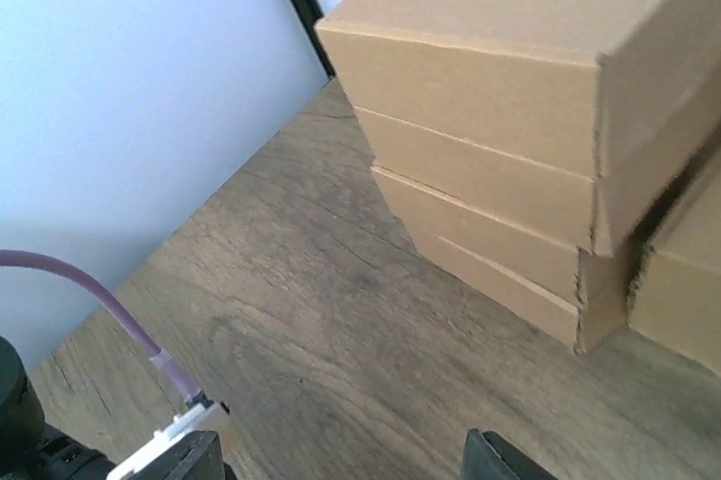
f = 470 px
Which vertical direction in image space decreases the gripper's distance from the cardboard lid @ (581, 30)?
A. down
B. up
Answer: B
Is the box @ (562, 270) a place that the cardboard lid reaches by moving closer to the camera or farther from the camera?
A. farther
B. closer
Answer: A
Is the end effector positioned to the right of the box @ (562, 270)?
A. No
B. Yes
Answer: A
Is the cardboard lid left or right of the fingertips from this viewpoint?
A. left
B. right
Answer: B
